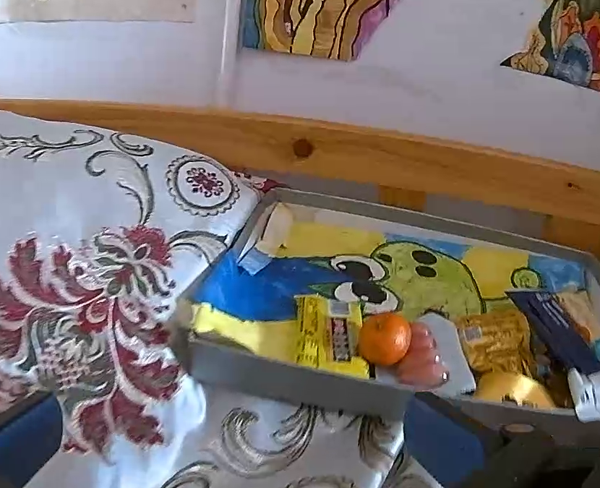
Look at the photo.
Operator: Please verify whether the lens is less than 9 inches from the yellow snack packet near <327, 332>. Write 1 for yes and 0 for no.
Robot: 0
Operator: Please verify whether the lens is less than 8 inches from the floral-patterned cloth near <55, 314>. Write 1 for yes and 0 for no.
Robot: 0
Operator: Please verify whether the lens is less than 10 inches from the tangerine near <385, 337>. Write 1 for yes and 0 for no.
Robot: 0
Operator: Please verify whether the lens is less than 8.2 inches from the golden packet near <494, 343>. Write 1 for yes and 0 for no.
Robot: 0
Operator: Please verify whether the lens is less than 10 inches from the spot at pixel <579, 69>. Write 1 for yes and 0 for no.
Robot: 0
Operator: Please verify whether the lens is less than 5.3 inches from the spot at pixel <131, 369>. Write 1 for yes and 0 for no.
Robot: 0
